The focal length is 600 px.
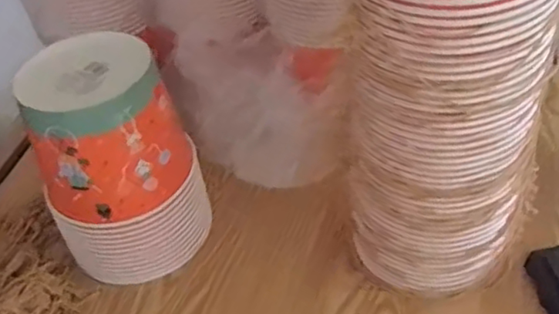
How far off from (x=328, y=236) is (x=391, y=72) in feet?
0.906

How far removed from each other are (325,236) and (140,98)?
0.872 ft

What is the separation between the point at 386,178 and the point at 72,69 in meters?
0.313

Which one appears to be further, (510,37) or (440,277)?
(440,277)

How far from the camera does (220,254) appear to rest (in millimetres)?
673

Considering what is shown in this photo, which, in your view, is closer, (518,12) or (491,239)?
(518,12)

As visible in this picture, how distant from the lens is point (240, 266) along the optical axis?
66.1cm

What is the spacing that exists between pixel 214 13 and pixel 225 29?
0.024m

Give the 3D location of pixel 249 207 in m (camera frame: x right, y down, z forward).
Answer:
(-0.036, 0.061, 0.724)

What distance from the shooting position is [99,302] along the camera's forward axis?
645 mm

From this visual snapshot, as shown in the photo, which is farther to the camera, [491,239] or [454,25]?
[491,239]

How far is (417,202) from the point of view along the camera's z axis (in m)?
0.523

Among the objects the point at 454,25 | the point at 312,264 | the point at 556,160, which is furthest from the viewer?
the point at 556,160

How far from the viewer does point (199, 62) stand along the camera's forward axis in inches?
29.93

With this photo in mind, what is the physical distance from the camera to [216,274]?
656 mm

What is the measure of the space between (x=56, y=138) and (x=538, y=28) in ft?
1.335

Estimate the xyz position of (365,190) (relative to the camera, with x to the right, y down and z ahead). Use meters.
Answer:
(0.080, 0.032, 0.556)

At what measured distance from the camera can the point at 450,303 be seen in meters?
0.592

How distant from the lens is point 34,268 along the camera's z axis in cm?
65.0

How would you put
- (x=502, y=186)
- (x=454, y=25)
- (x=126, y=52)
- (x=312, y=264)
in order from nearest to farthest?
(x=454, y=25), (x=502, y=186), (x=126, y=52), (x=312, y=264)

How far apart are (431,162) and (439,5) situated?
0.144 m

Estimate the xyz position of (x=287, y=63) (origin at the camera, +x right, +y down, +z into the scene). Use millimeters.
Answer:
(10, -115, 734)

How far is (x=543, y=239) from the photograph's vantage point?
632 millimetres
